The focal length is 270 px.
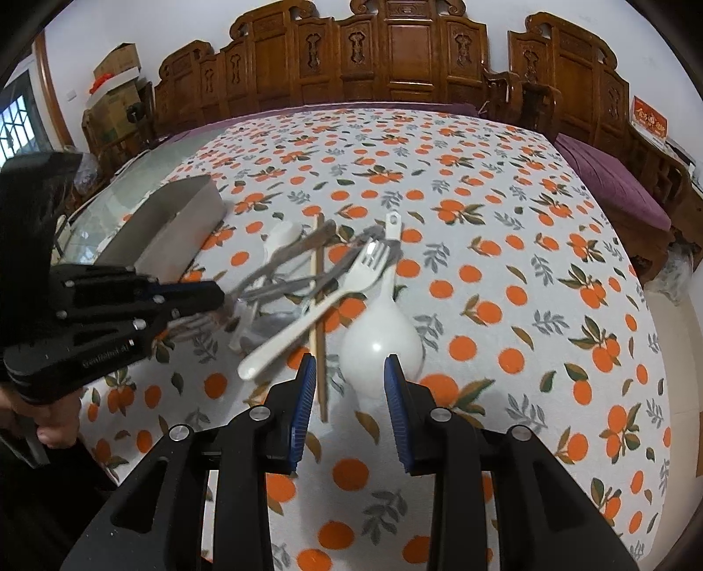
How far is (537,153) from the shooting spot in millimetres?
372

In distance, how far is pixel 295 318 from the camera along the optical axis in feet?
0.68

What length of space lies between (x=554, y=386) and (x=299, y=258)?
0.792 feet

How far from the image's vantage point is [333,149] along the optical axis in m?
0.39

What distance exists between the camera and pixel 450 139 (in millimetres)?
397

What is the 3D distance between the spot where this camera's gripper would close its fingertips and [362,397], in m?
0.05

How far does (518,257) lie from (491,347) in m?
0.11

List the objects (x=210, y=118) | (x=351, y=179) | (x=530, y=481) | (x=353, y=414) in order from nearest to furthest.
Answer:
1. (x=530, y=481)
2. (x=353, y=414)
3. (x=351, y=179)
4. (x=210, y=118)

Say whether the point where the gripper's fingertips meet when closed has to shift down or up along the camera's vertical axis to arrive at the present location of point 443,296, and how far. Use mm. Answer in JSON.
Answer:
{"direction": "up", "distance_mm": 37}

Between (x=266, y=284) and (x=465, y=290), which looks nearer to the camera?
(x=465, y=290)

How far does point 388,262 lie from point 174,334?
0.670ft

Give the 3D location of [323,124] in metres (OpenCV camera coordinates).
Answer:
(-0.057, -0.367, 0.494)

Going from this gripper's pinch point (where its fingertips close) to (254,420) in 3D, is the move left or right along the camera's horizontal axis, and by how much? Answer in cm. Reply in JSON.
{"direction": "left", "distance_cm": 3.0}

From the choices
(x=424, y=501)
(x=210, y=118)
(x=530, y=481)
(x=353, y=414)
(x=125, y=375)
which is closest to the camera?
(x=530, y=481)

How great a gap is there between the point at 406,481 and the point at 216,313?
6.51 inches

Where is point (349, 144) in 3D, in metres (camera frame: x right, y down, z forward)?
(-0.001, -0.255, 0.404)

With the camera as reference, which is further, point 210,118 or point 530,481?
point 210,118

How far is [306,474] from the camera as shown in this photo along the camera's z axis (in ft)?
0.45

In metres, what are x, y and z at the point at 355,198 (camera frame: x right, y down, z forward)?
(0.006, -0.113, 0.298)

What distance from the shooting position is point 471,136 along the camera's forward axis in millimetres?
410

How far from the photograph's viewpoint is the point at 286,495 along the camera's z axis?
5.07 inches

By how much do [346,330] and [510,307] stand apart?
0.437 ft

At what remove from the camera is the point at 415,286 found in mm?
214

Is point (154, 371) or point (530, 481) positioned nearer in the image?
point (530, 481)

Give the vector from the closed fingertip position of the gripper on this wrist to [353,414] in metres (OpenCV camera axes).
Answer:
(0.001, 0.038, 0.029)

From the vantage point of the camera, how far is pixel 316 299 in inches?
8.42

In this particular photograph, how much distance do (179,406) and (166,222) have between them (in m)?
0.29
